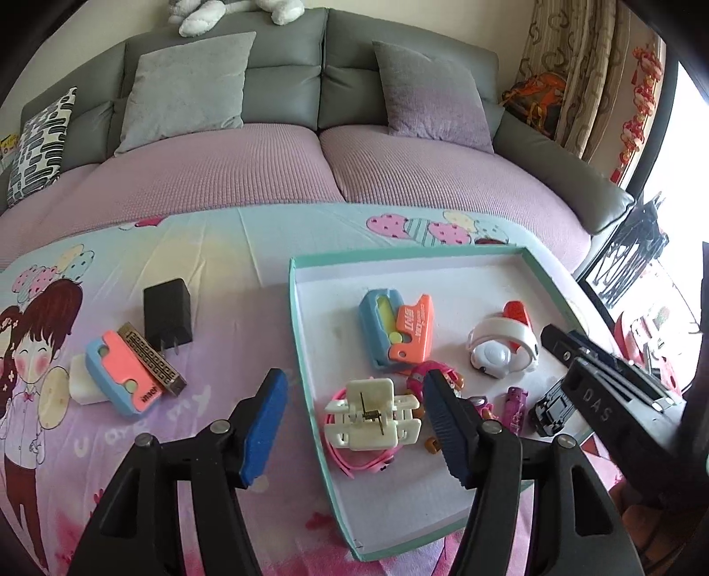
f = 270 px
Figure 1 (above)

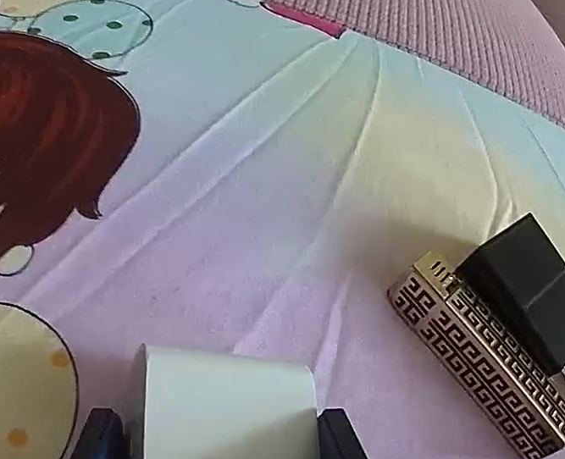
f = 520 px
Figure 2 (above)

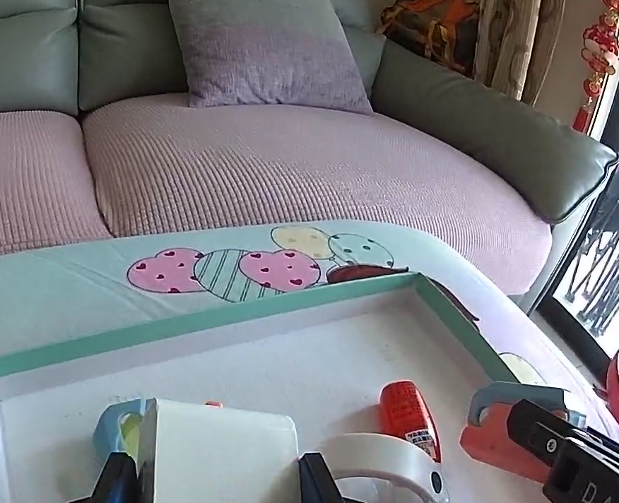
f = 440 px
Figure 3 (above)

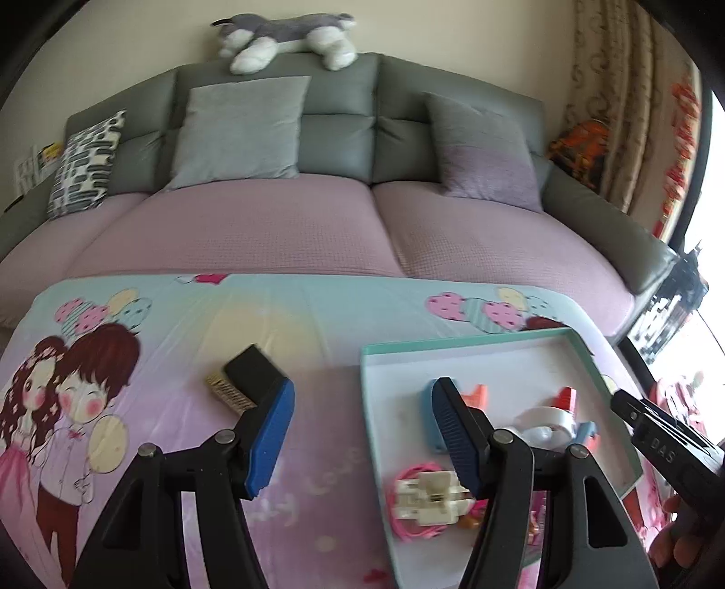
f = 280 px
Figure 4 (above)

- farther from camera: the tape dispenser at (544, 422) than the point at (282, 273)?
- no
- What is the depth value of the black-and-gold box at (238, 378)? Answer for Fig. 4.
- 22.2 cm
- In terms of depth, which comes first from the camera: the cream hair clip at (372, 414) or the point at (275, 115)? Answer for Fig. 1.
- the cream hair clip at (372, 414)
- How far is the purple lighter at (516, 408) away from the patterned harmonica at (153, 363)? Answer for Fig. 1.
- 28.8 cm
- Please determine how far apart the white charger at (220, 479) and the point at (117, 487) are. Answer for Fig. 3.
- 2.6 cm
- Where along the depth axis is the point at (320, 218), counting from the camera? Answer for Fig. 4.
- 52.9 cm
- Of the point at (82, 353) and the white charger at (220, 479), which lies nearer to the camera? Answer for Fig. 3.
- the white charger at (220, 479)
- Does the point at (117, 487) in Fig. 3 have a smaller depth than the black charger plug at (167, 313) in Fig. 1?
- yes
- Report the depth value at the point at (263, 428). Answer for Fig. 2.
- 10.7 cm
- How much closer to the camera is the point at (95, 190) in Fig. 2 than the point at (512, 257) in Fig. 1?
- 14.1 cm
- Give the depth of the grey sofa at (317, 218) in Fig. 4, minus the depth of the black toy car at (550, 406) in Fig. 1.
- 35.8 cm
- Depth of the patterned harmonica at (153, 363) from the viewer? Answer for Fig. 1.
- 16.2 cm
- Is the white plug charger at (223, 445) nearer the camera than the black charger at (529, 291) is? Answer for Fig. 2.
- yes
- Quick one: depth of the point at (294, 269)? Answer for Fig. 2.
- 16.7 cm
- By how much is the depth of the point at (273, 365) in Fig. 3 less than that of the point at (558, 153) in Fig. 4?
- 69.5 cm
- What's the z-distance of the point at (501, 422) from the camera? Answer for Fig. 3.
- 18.7 cm
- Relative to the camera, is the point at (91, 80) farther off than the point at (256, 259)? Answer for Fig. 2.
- yes
